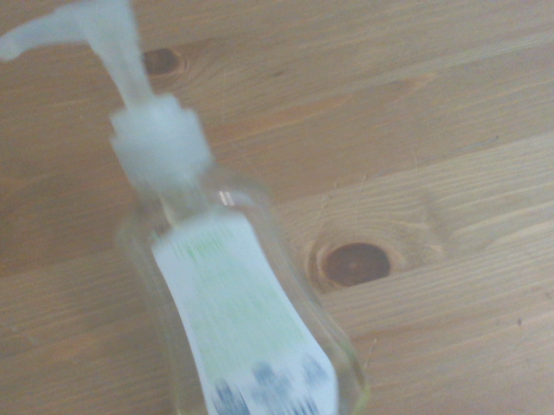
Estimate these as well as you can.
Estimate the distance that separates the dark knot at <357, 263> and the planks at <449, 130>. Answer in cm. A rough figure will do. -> 8
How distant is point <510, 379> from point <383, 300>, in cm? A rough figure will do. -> 7
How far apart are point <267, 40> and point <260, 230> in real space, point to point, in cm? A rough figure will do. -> 10
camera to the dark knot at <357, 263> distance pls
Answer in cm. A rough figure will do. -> 25
